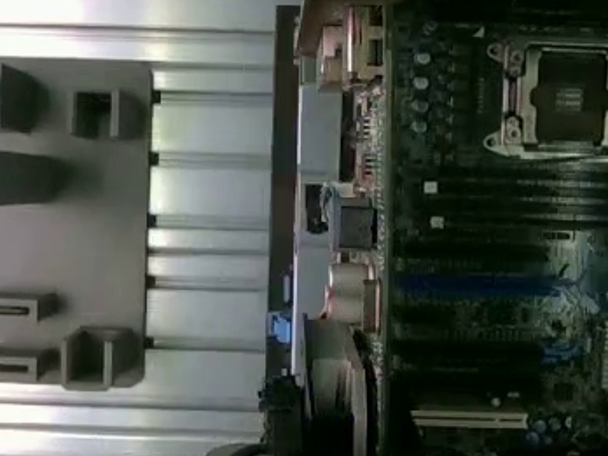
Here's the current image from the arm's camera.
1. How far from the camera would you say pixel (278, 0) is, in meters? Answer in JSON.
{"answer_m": 0.431}
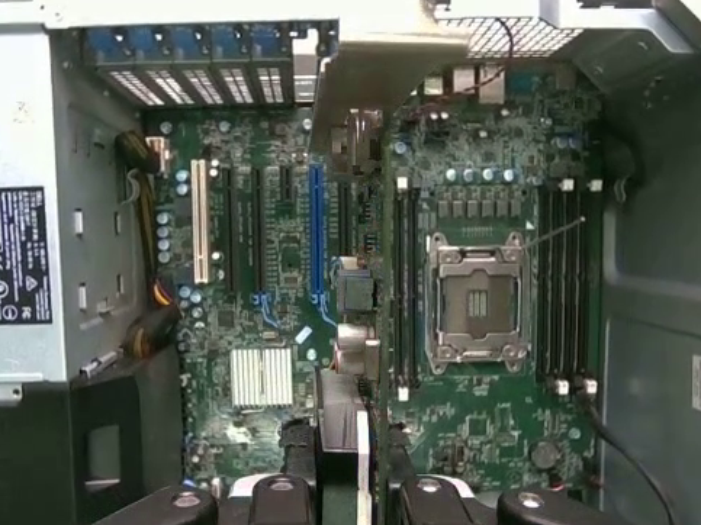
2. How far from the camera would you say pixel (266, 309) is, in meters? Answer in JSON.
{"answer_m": 0.403}
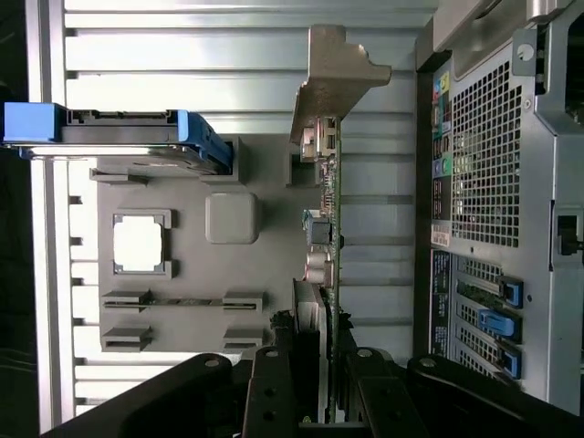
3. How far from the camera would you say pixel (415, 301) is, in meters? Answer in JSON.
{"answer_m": 0.333}
